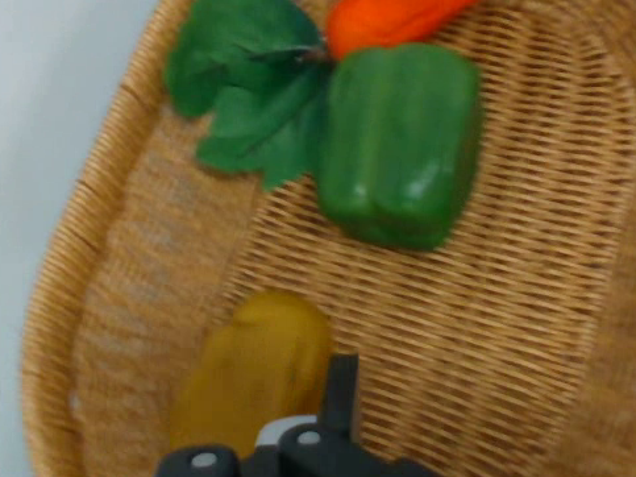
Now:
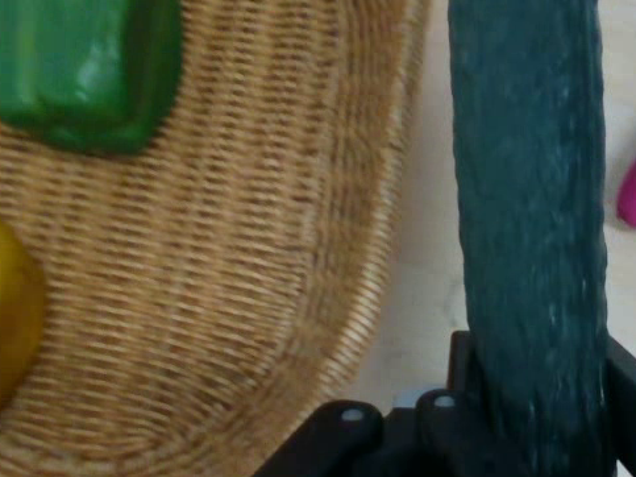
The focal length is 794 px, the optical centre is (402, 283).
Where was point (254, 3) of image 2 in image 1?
[548, 118]
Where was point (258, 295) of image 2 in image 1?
[530, 399]
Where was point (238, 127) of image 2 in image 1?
[523, 234]
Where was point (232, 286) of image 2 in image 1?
[504, 387]
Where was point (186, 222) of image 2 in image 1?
[465, 319]
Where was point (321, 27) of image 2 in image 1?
[615, 146]
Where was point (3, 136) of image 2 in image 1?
[297, 219]
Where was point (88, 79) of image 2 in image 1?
[420, 190]
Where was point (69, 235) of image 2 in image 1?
[354, 316]
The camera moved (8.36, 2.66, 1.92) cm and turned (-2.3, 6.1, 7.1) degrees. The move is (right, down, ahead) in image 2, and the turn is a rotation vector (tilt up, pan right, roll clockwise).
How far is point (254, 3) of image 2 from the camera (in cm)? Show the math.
Same point in image 1: (548, 118)
Lens distortion: small
With the camera's turn undone = (548, 118) rotated by (2.3, -6.1, -7.1) degrees = (440, 75)
Shift in x = 440 - 254 = 186 px
Pixels from centre = 440 - 402 = 38 px
Depth = (focal length * move right - pixels from centre * move ahead) / shift = (794 * 8.36 - 38 * 1.92) / 186 = (6637.84 - 72.96) / 186 = 6564.88 / 186 = 35.3 cm
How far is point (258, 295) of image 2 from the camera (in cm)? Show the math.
Same point in image 1: (530, 399)
Lens distortion: small
With the camera's turn undone = (530, 399) rotated by (2.3, -6.1, -7.1) degrees = (455, 354)
Shift in x = 455 - 258 = 197 px
Pixels from centre = 455 - 402 = 53 px
Depth = (focal length * move right - pixels from centre * move ahead) / shift = (794 * 8.36 - 53 * 1.92) / 197 = (6637.84 - 101.76) / 197 = 6536.08 / 197 = 33.2 cm
